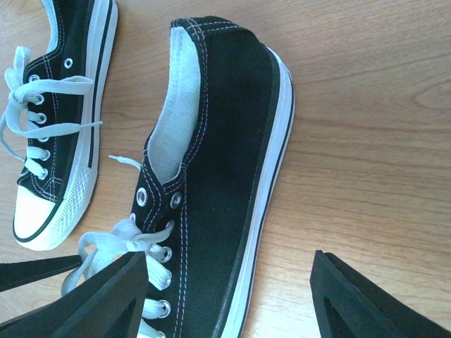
(1) If the shoe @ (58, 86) were moved halfway toward the metal eyelet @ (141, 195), would it then be right of the metal eyelet in the camera's view?
a. no b. yes
Solution: a
(2) Passing an item from the spot of the shoe to the spot of the white sole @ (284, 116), which image direction does it move: left or right?
a. left b. right
Solution: b
(3) Does reaching the metal eyelet with the camera take a longer move than reaching the shoe?
a. no b. yes
Solution: a
(4) Would an arrow drawn from the gripper pointing away from the metal eyelet aim to the right or left?
a. left b. right
Solution: b
(5) Which is safer from a crop that removes the top part of the photo, the white sole or the metal eyelet?
a. the white sole b. the metal eyelet
Solution: b
